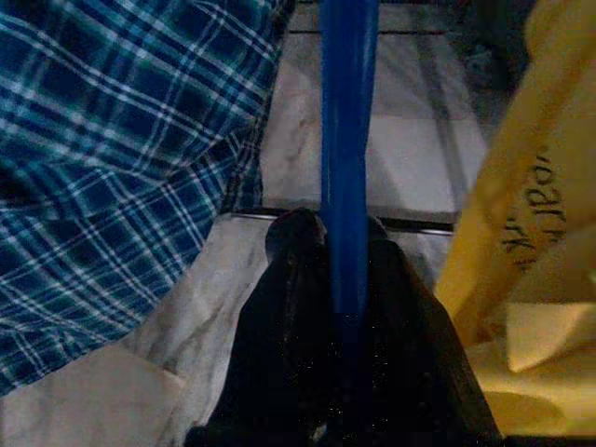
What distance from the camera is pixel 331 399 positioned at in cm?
6.5

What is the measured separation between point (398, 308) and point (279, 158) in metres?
0.804

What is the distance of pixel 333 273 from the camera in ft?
0.219

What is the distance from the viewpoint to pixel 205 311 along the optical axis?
732mm

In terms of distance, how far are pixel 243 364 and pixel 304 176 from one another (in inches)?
30.79

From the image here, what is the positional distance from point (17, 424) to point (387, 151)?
88.3cm

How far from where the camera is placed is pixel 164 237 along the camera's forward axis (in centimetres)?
18.8

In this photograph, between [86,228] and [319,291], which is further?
[86,228]

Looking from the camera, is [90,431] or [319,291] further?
[90,431]

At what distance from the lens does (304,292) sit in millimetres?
67

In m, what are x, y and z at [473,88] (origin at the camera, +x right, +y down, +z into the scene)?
(0.418, -0.316, 0.892)

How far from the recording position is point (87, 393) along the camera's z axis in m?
0.684

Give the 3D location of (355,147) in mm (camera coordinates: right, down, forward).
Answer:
(9, -12, 62)

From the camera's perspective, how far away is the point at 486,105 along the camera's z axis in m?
0.871

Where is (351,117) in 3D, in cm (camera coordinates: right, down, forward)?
(0.9, -1.7, 6.0)

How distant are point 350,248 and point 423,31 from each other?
1.070m

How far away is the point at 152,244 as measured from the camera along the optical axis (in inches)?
7.35

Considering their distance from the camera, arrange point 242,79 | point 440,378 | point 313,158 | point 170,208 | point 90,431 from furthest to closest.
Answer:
point 313,158 > point 90,431 > point 170,208 > point 242,79 > point 440,378

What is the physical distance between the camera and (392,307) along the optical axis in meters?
0.064

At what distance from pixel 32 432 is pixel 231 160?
0.754 meters

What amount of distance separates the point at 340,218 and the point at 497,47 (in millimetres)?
938

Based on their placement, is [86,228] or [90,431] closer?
[86,228]

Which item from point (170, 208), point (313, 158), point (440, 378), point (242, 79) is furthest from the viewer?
point (313, 158)
